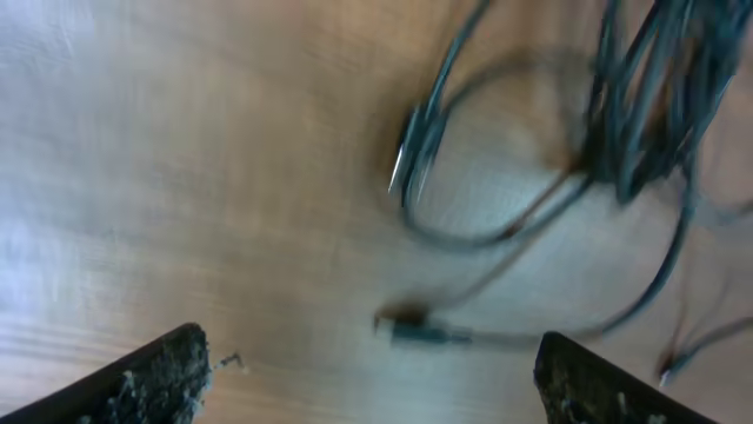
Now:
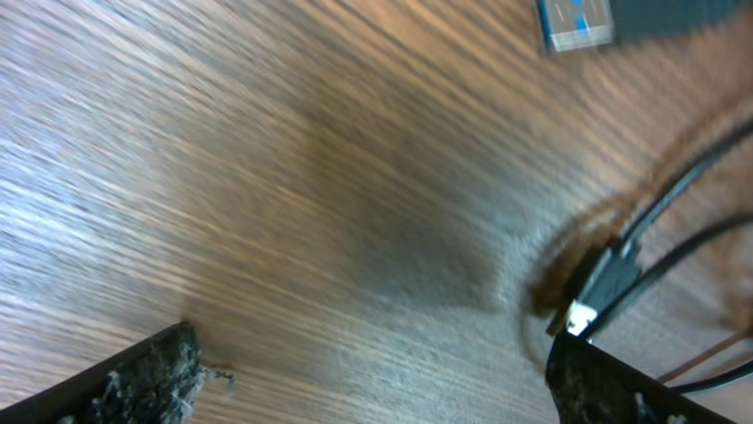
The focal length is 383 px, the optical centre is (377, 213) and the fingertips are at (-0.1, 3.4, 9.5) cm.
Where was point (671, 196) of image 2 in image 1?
[453, 55]
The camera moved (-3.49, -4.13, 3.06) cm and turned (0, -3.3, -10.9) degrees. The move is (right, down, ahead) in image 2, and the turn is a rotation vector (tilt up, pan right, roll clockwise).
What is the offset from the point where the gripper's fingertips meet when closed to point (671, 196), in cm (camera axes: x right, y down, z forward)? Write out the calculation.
Match in image 1: (453, 55)
Lens distortion: small
Corrected for the turn = (453, 55) rotated by (0, 3.3, 10.9) degrees = (505, 72)
Parallax in x = 505 - 671 = -166 px
Pixels from centre = 505 - 377 = 128 px
Depth = (focal length * move right - pixels from centre * move ahead) / parallax = (383 * (-3.49) - 128 * 3.06) / (-166) = (-1336.67 - 391.68) / (-166) = -1728.35 / (-166) = 10.4 cm
Right of the camera = (x - centre x) * depth / focal length = (671 - 377) * 10.4 / 383 = 8.0 cm
Down from the camera = (y - centre y) * depth / focal length = (196 - 213) * 10.4 / 383 = -0.5 cm
Offset = (right, down, depth) - fingertips = (8.0, -0.5, 10.4) - (-0.1, 3.4, 9.5) = (8.1, -3.9, 0.9) cm
Would closing now pinch that exact spot? no
